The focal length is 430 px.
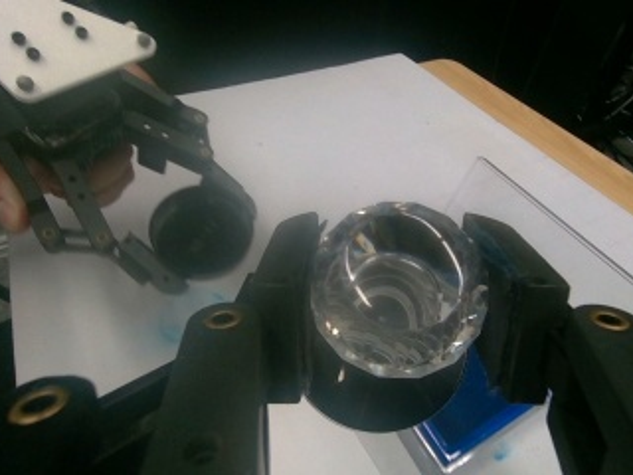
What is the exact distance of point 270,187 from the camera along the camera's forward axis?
0.399 meters

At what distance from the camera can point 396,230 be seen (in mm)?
92

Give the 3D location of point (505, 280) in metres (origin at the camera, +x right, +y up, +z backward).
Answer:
(0.035, -0.008, -0.078)

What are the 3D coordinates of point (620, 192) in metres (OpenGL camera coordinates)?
(0.327, 0.048, -0.433)

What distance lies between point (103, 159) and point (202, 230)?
0.272 feet

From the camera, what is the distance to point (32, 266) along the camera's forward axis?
0.331m

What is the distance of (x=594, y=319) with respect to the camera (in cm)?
6.7

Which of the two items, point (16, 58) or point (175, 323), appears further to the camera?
point (175, 323)

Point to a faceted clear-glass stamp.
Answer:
(400, 287)

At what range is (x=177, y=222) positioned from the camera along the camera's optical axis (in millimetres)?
230

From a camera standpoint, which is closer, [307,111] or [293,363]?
[293,363]

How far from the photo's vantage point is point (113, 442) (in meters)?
0.064

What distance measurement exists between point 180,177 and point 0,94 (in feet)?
0.620

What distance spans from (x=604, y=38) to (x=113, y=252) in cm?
162.2

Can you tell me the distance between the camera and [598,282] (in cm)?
22.9

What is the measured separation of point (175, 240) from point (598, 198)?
39.1 centimetres

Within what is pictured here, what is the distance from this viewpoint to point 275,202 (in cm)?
38.3

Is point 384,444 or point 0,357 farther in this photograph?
point 0,357
